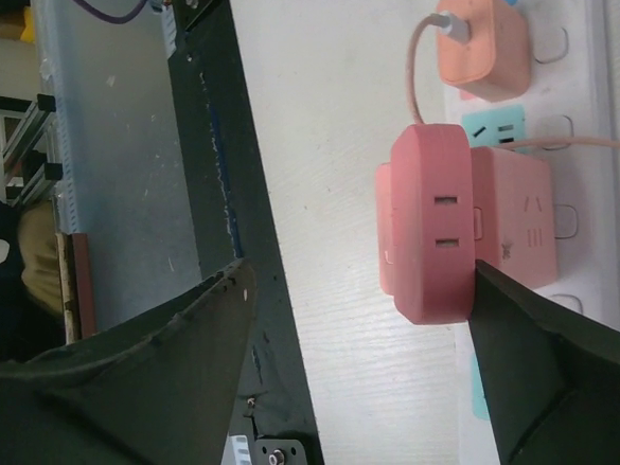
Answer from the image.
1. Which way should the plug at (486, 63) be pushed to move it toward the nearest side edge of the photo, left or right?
right
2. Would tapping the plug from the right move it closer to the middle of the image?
yes
